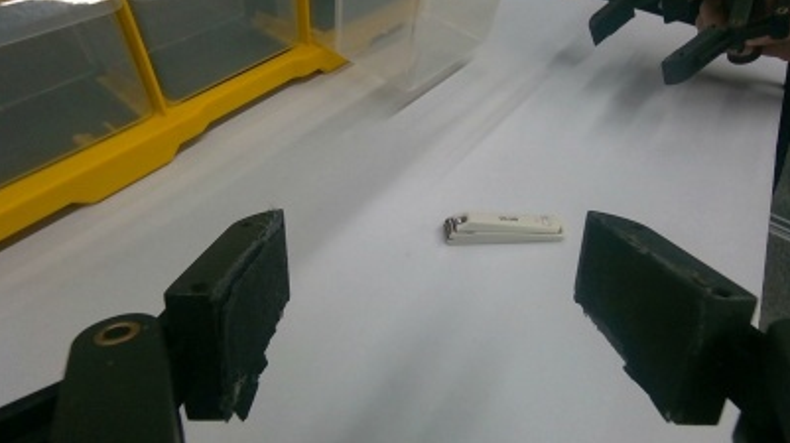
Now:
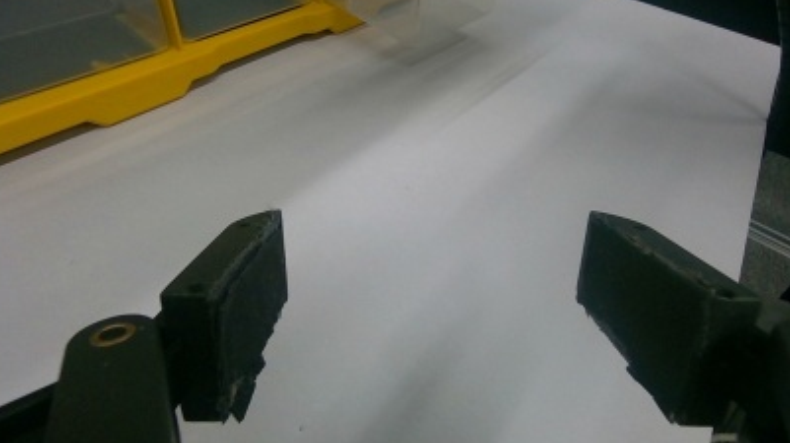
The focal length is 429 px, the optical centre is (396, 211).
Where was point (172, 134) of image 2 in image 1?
[163, 207]
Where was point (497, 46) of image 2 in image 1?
[495, 73]
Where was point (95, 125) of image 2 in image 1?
[81, 204]
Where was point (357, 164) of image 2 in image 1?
[356, 227]
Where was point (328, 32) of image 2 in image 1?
[319, 72]
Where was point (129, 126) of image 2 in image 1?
[117, 201]
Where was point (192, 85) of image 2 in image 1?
[179, 149]
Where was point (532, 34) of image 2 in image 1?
[531, 55]
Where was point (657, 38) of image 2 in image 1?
[660, 49]
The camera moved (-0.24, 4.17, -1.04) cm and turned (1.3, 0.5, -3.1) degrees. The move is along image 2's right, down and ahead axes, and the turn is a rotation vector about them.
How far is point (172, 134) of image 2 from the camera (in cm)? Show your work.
Match in image 1: (163, 207)
Lens distortion: small
Without the rotation = (163, 207) rotated by (-1.3, -0.5, 3.1) degrees = (158, 204)
Disparity in y = 204 - 134 = 70 px
Pixels from centre = 204 - 211 = -7 px
Depth = (focal length · move down - pixels from centre · move ahead) / disparity = (429 · 4.17 - (-7) · (-1.04)) / 70 = (1788.93 - 7.28) / 70 = 1781.65 / 70 = 25.5 cm
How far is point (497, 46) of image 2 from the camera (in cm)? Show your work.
Match in image 1: (495, 73)
Lens distortion: small
Without the rotation = (495, 73) rotated by (-1.3, -0.5, 3.1) degrees = (497, 89)
Disparity in y = 89 - 46 = 43 px
Pixels from centre = 89 - 211 = -122 px
Depth = (focal length · move down - pixels from centre · move ahead) / disparity = (429 · 4.17 - (-122) · (-1.04)) / 43 = (1788.93 - 126.88) / 43 = 1662.05 / 43 = 38.7 cm
